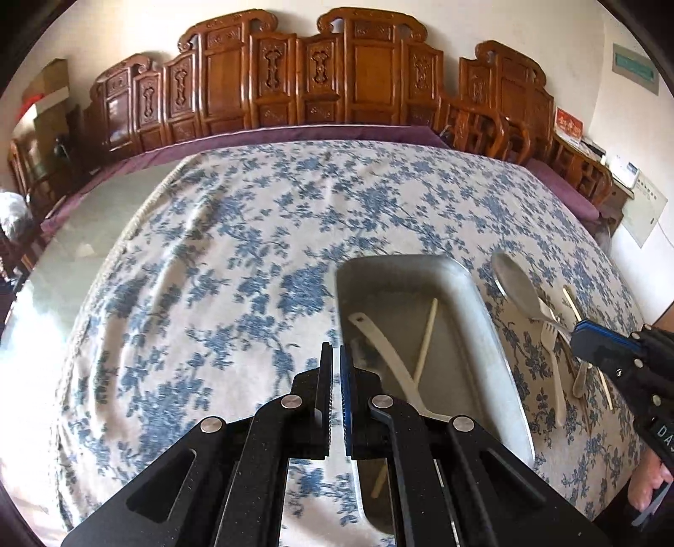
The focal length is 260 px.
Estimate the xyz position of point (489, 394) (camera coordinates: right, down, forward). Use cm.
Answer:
(12.7, 9.0, 17.5)

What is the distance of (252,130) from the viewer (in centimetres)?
99.1

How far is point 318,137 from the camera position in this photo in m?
0.891

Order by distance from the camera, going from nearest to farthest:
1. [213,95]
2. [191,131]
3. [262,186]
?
[262,186]
[213,95]
[191,131]

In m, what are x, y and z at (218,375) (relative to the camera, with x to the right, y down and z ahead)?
(-0.104, 0.079, 0.201)

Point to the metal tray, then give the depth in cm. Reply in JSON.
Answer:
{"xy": [405, 260], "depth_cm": 22.6}

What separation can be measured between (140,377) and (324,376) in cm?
21.7

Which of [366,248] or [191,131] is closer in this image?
[366,248]

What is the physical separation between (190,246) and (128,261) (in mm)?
116

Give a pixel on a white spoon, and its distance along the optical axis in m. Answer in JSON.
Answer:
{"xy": [392, 358], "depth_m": 0.193}

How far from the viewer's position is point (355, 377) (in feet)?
0.312

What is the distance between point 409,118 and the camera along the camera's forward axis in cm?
102.7

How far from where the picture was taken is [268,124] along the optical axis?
1027 millimetres

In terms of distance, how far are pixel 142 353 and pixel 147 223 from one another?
256mm

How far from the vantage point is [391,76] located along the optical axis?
0.899 m

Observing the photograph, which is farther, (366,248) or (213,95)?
(213,95)

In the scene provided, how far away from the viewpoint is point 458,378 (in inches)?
8.04

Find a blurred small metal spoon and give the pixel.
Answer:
(580, 381)

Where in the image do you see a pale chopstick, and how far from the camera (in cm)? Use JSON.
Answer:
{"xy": [426, 341], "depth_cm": 22.6}

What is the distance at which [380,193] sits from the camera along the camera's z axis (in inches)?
15.46

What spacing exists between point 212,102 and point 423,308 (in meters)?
1.332
